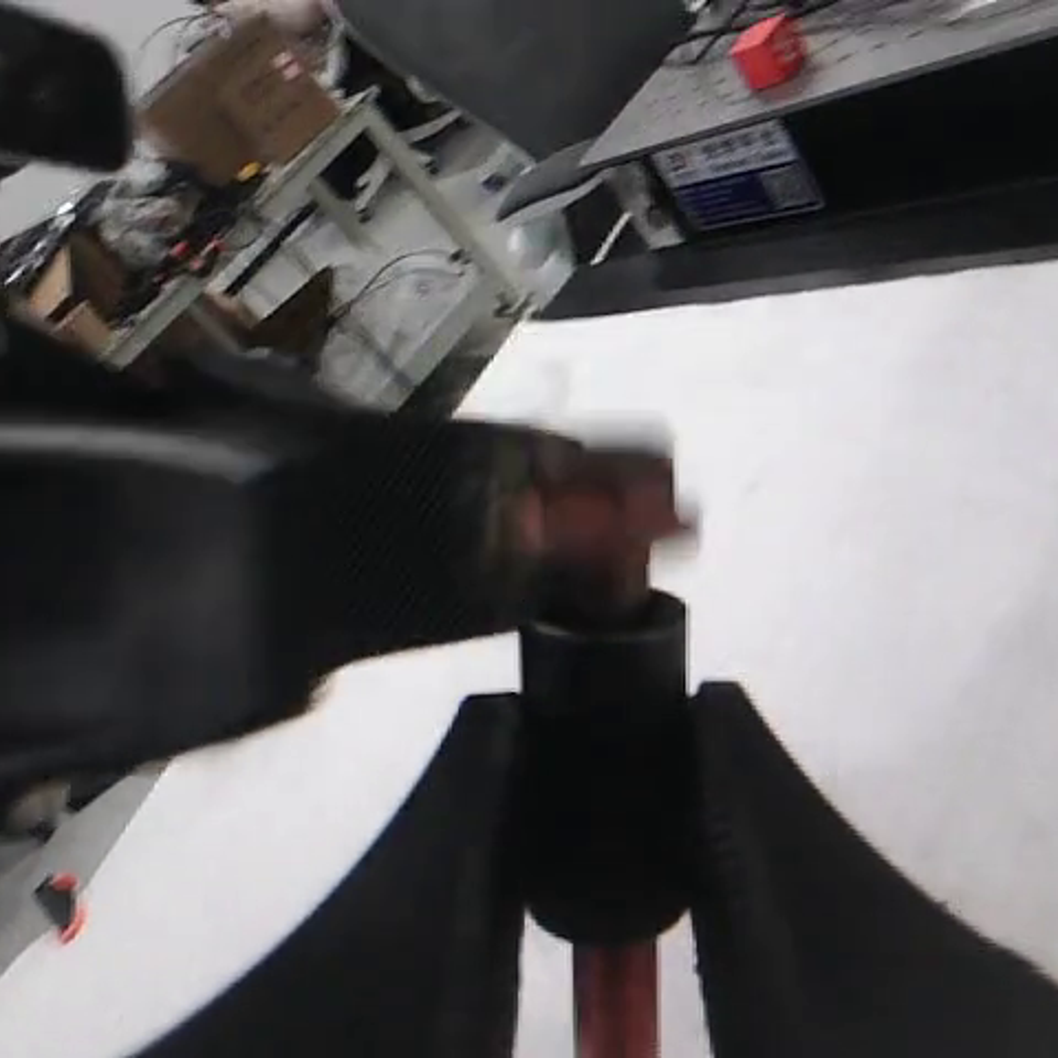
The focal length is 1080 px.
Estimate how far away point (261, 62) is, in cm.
137.1
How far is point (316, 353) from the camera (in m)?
1.558
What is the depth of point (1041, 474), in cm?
38.1
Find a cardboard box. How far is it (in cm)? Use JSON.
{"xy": [241, 104], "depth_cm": 137.8}
